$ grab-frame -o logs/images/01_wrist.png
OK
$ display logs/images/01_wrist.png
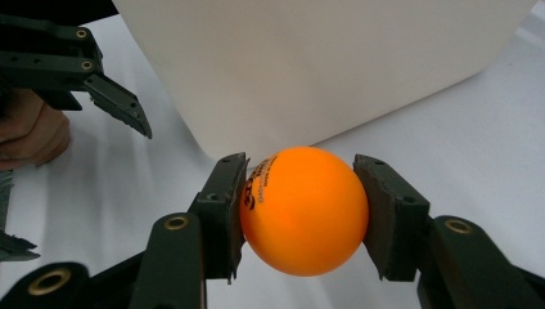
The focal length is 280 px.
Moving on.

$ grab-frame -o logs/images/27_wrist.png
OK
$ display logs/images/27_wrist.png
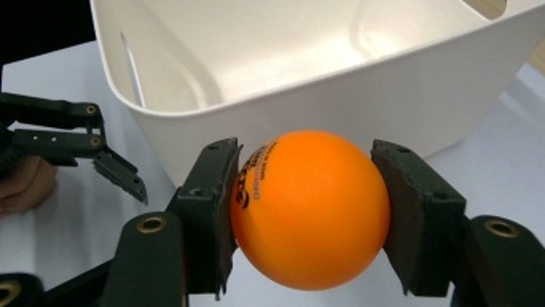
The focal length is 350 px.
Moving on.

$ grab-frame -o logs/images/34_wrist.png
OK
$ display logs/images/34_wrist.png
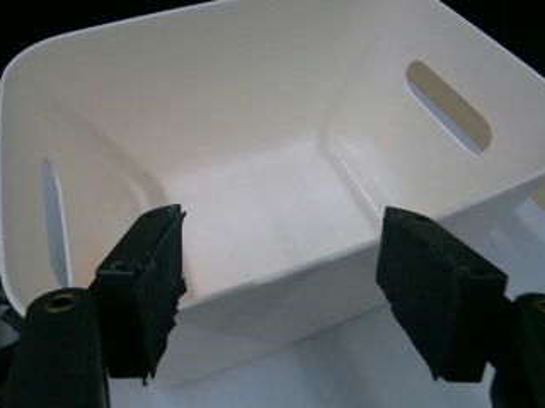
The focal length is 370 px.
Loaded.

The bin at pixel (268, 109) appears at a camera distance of 0.31 m.
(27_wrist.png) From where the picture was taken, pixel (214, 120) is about 0.14 m away.
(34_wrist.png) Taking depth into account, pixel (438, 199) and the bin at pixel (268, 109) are 0.15 m apart.
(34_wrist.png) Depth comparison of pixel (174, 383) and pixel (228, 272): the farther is pixel (228, 272).
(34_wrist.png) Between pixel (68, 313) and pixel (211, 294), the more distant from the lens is pixel (211, 294).
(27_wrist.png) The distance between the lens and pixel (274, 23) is 0.33 m.
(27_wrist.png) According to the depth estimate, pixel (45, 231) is 0.27 m from the camera.
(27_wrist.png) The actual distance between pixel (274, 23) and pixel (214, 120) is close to 0.22 m.
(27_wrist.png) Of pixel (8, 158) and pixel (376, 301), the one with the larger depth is pixel (376, 301).
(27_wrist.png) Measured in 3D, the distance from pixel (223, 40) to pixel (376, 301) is 0.25 m.
